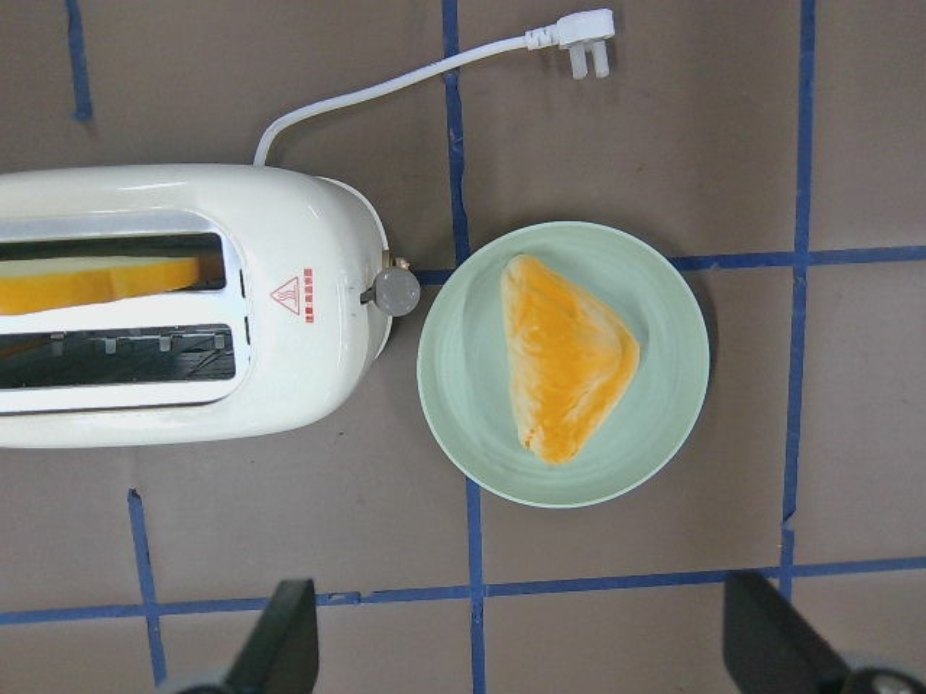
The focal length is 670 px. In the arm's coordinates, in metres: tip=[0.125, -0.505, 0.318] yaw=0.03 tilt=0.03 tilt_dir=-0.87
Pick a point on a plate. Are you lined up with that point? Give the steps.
Plate: pixel (460, 350)
Where the gripper would land: (475, 376)
Offset right in the picture ≈ -0.010 m
Offset up in the picture ≈ 0.019 m
Picture right, in the arm's axes = (cos(yaw), sin(yaw)) = (cos(0.03), sin(0.03)) = (1.000, 0.030)
Picture up, in the arm's axes = (-sin(yaw), cos(yaw)) = (-0.030, 1.000)
Move = offset right × picture right + offset up × picture up = -0.010 × (1.000, 0.030) + 0.019 × (-0.030, 1.000) = (-0.011, 0.019) m
Target = tip + move = (0.125, -0.505) + (-0.011, 0.019) = (0.114, -0.486) m
Length of the move = √((-0.011)² + 0.019²) = 0.022 m
Lined up (within 0.02 m)? 0.022 ≥ 0.02, so no
